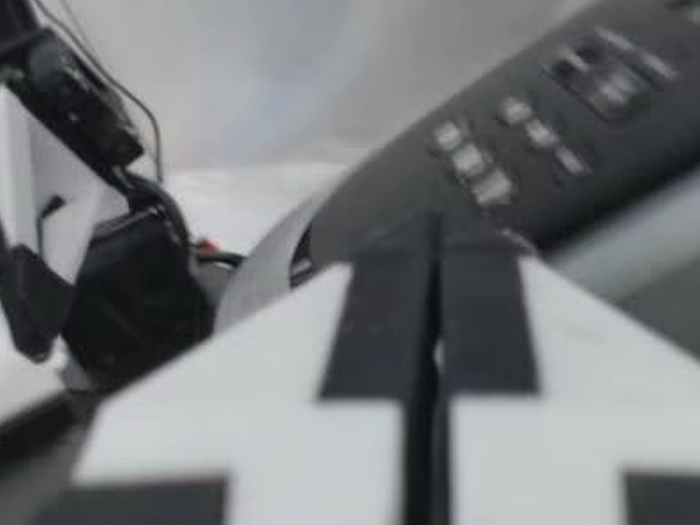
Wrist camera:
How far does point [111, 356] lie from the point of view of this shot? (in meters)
0.653 meters
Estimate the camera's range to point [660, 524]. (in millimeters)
62 millimeters
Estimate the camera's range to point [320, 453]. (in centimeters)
7.0 centimeters
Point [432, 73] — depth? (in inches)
35.0 inches
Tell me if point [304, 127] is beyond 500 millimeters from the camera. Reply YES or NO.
YES
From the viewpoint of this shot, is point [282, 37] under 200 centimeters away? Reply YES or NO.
YES
